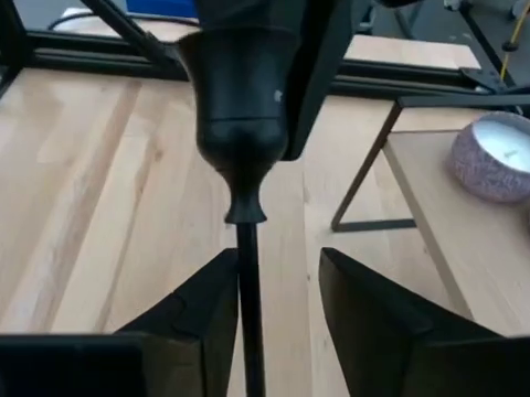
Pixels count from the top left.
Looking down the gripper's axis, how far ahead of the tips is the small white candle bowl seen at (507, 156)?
Approximately 12.8 cm
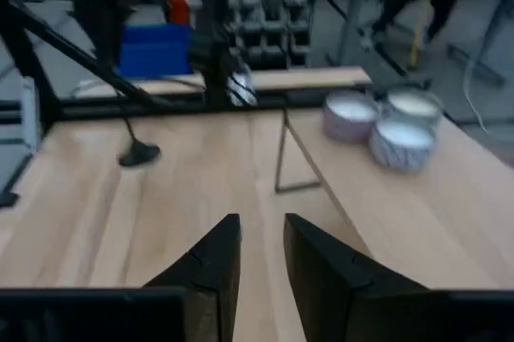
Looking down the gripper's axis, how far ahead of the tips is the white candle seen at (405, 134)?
Approximately 21.2 cm
